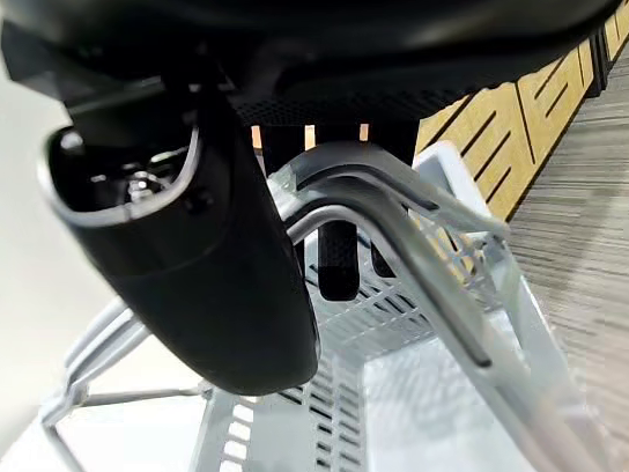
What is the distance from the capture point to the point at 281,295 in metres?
0.073

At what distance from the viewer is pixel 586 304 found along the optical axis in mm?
813

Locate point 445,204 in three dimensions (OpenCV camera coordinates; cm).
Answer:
(4.4, -1.1, 11.7)

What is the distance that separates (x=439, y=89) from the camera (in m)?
0.068

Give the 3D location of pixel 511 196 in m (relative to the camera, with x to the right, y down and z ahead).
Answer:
(0.607, -0.124, 1.088)

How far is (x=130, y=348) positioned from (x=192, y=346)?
4.14 inches

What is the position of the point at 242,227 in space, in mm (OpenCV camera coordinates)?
(-13, -2, 62)

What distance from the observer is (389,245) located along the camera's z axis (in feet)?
0.303

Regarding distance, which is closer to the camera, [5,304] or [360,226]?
[360,226]

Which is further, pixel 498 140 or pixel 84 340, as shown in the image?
pixel 498 140

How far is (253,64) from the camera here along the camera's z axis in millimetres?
58

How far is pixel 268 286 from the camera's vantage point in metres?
0.070

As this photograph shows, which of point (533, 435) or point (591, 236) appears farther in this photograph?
point (591, 236)

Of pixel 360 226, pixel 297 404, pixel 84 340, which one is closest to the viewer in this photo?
pixel 360 226

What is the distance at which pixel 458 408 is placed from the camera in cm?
33.1

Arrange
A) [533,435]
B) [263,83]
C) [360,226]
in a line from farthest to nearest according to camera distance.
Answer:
[533,435] > [360,226] > [263,83]

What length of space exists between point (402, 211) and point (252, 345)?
1.98 inches

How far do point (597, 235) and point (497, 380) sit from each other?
1.076 m

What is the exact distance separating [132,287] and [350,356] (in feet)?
1.216

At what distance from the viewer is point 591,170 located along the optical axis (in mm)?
1107

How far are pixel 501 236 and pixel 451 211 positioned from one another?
14.2 centimetres

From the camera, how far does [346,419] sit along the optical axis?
37.1 centimetres

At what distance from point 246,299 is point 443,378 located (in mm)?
349
